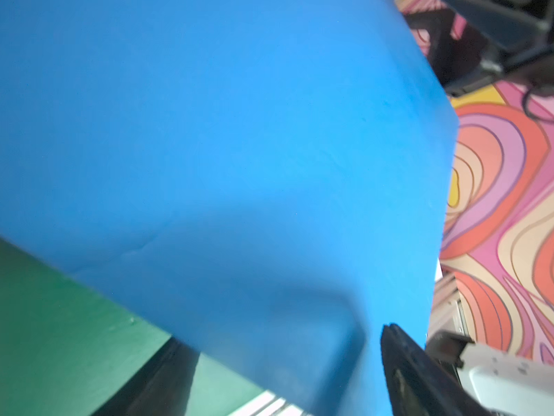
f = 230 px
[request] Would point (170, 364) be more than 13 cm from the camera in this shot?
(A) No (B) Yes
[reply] (A)
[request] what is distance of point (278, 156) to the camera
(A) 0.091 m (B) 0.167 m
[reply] (A)
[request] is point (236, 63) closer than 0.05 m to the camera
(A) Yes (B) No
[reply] (B)
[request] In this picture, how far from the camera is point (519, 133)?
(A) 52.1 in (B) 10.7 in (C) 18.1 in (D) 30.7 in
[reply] (C)
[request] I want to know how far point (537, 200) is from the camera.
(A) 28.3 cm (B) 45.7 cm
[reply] (B)
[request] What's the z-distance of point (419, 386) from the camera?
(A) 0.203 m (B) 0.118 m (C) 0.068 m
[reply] (C)
